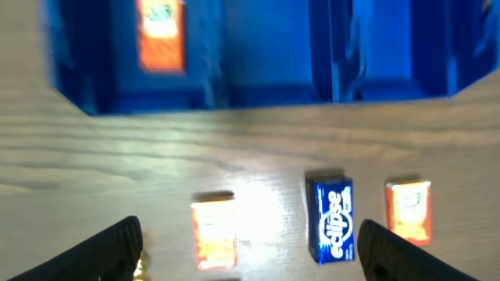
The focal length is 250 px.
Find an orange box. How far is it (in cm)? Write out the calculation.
Location: (214, 231)
Endpoints: (194, 232), (236, 229)
Apparent size = sqrt((236 - 194)**2 + (232 - 229)**2) = 42 px
Actual size ~ 4.0 cm
Depth = focal length * actual size / apparent size = 250 * 4.0 / 42 = 23.8 cm
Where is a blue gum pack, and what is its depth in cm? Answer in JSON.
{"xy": [332, 221], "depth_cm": 22.9}
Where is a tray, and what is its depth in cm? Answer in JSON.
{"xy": [258, 86], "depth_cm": 23.7}
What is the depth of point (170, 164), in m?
0.240
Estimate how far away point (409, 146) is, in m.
0.262
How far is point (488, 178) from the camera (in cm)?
27.1
